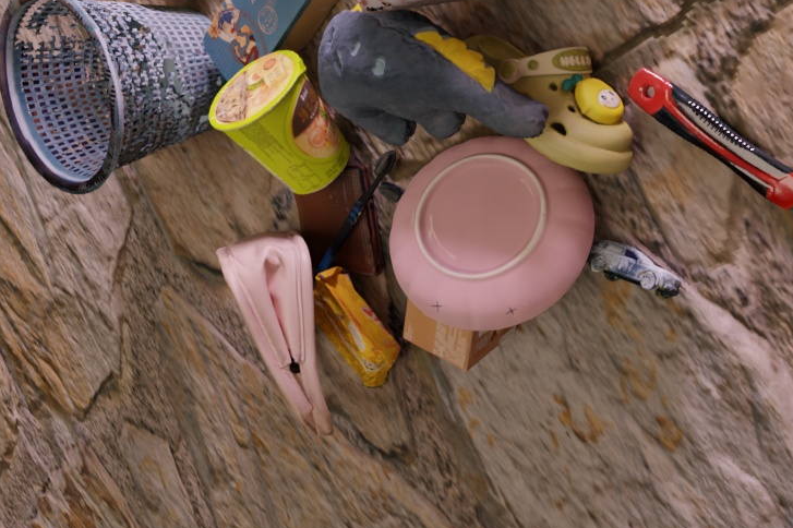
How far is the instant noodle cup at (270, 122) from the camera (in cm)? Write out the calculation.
Edge pixels: (235, 74), (346, 165)
Real size across the line of sight ≈ 15.0 cm
Size in pixels = √((346 − 235)² + (165 − 74)²) = 144 px
Focal length ≈ 1000 px
Depth = focal length × real size / size in pixels = 1000 × 15.0 / 144 = 104.2 cm
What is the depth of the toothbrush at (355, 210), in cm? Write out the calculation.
Edge pixels: (394, 150), (321, 275)
Real size across the line of sight ≈ 15.4 cm
Size in pixels = √((394 − 321)² + (275 − 150)²) = 145 px
Depth = focal length × real size / size in pixels = 1000 × 15.4 / 145 = 106.2 cm
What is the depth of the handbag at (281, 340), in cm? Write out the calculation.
Edge pixels: (256, 235), (324, 436)
Real size across the line of sight ≈ 23.3 cm
Size in pixels = √((324 − 256)² + (436 − 235)²) = 212 px
Depth = focal length × real size / size in pixels = 1000 × 23.3 / 212 = 109.9 cm
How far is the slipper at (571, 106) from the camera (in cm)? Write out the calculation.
Edge pixels: (465, 40), (626, 169)
Real size across the line of sight ≈ 17.7 cm
Size in pixels = √((626 − 465)² + (169 − 40)²) = 206 px
Depth = focal length × real size / size in pixels = 1000 × 17.7 / 206 = 85.9 cm
